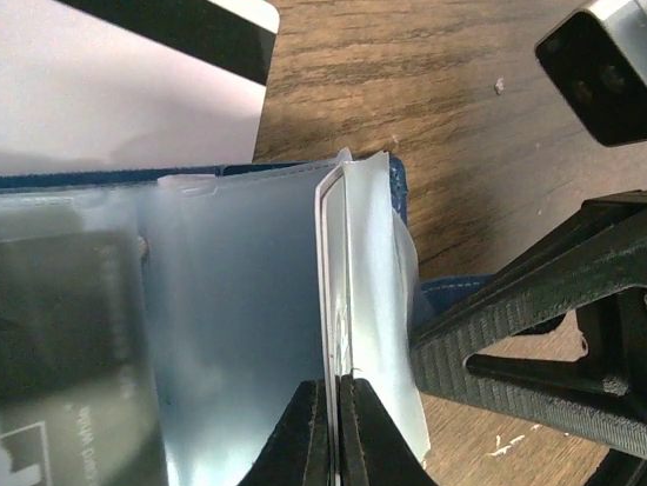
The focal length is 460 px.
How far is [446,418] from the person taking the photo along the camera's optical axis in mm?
167

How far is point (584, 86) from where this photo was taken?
13.9 cm

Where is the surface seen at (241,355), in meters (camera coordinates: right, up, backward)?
(-0.017, -0.023, -0.095)

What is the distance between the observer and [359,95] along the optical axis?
0.409 ft

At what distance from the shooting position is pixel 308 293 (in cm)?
10.4

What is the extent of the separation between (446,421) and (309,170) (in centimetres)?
11.4

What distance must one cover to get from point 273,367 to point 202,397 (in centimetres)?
1.6

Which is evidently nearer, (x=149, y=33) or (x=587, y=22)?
(x=149, y=33)

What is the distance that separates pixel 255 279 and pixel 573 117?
0.568 feet

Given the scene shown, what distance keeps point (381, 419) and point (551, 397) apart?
0.233 feet

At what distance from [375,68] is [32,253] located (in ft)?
0.32

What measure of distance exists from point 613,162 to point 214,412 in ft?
0.76

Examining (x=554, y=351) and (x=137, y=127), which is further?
(x=554, y=351)

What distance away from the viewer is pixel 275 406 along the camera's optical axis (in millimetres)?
99

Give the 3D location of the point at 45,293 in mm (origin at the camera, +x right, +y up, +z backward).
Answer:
(-42, -8, -70)

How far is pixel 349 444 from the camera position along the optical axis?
0.07 m

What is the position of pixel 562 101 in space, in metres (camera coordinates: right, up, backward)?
(0.102, 0.060, -0.192)

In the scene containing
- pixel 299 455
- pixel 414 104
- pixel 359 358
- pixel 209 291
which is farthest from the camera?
pixel 414 104

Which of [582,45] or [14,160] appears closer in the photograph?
[14,160]

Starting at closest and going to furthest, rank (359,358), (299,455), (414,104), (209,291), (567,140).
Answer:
(299,455)
(209,291)
(359,358)
(414,104)
(567,140)

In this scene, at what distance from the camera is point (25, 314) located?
6.9cm

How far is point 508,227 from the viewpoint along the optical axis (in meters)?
0.18

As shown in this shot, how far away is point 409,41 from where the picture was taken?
0.13m
